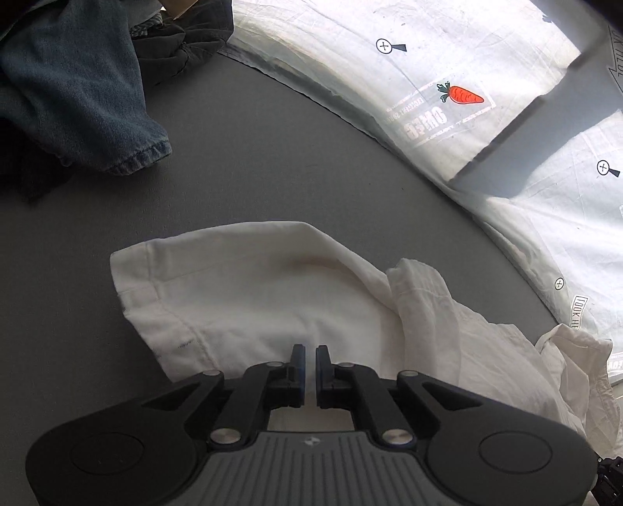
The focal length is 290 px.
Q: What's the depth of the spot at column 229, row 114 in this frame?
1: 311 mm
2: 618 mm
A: 1
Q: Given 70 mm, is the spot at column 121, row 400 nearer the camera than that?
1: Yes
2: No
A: 2
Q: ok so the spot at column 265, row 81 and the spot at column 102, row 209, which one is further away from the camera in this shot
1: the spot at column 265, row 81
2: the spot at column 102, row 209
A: 1
